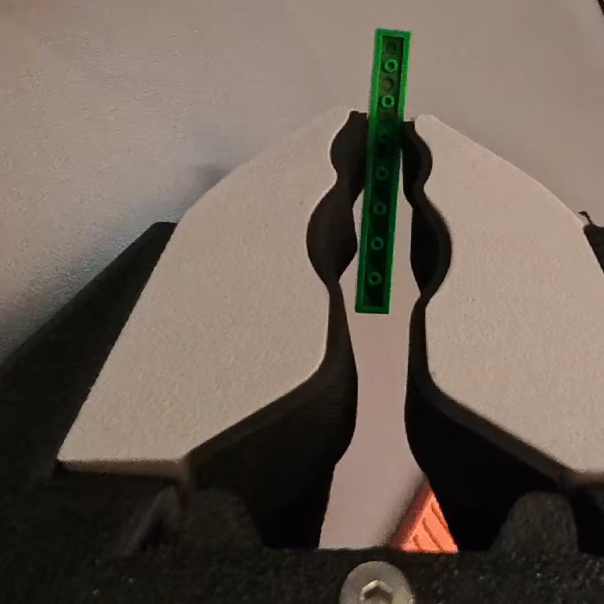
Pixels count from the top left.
Please tell me the depth of the strip located at <384, 172> as seen from the camera. In centimeters, please. Roughly is fine.
13
pixel <237, 27> vs pixel <234, 253>, which is further away
pixel <237, 27>
How far from the camera would you say pixel <276, 106> is in centimeters? Roughly is fine.
16
Q: distance between pixel <470, 453> and pixel <234, 253> in centimeters? Roughly is fine.
4
depth from camera for pixel <247, 169>
In centimeters, please. Roughly is fine.
11
Can you tell how far pixel <470, 453> is from the camera in centimeters? Roughly is fine.
7
If I drew a straight line from the strip located at <384, 172> to pixel <98, 98>, how long would it be in centimeters? Roughly is fine.
6
Check if pixel <98, 98> is closer to camera than pixel <492, 330>.
No.
